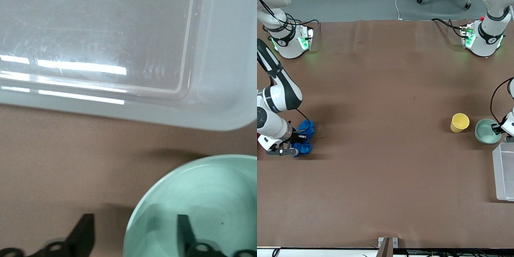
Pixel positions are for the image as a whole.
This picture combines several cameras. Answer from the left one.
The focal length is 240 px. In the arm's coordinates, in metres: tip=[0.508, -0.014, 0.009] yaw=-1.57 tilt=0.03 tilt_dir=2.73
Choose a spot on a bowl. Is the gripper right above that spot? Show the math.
Bowl: at (239, 204)
Going straight down, the gripper lands at: (134, 235)
Gap right in the image ≈ 0.078 m
Gap up in the image ≈ 0.015 m
Image right, in the arm's axes = (cos(yaw), sin(yaw)) = (cos(-1.57), sin(-1.57)) = (0.001, -1.000)
Image up, in the arm's axes = (-sin(yaw), cos(yaw)) = (1.000, 0.001)
Move = gap right × image right + gap up × image up = 0.078 × (0.001, -1.000) + 0.015 × (1.000, 0.001) = (0.015, -0.078) m
Goal = tip + move = (0.508, -0.014) + (0.015, -0.078) = (0.523, -0.092) m
Length of the move = √(0.015² + (-0.078)²) = 0.079 m
Lined up (within 0.02 m)? 0.079 ≥ 0.02, so no
